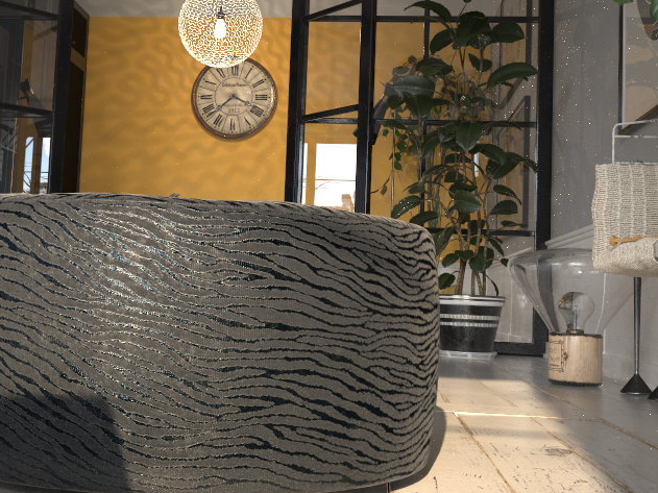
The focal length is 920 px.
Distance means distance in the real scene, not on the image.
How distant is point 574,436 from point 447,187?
3.25 meters

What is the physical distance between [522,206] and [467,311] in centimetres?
85

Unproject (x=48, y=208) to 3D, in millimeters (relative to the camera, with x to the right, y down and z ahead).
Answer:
(-307, -41, 992)

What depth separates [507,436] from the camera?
1.73 meters

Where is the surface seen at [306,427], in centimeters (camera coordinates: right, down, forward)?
(-3, 20, 101)

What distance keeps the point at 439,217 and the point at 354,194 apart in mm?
582

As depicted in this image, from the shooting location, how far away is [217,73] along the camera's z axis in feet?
25.4

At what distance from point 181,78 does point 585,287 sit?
554 cm

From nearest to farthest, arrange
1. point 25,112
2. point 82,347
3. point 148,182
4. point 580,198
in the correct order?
point 82,347, point 580,198, point 25,112, point 148,182

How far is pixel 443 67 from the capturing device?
4.04m

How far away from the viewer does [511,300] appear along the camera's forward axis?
16.1 ft

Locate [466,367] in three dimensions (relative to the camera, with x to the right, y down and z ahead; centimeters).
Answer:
(54, 47, 369)

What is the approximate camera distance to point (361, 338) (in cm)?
106

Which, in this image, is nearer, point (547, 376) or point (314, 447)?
point (314, 447)

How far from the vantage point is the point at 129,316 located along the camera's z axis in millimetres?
960

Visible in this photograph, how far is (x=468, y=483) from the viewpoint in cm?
124

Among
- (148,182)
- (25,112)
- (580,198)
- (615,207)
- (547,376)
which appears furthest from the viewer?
(148,182)

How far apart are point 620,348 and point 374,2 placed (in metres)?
2.12

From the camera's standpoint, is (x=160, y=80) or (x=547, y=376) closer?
(x=547, y=376)

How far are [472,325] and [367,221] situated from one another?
3.37 m

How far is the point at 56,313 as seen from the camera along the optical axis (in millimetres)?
969

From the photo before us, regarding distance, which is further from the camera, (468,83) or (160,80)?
(160,80)

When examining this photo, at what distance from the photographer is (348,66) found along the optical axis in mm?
4711
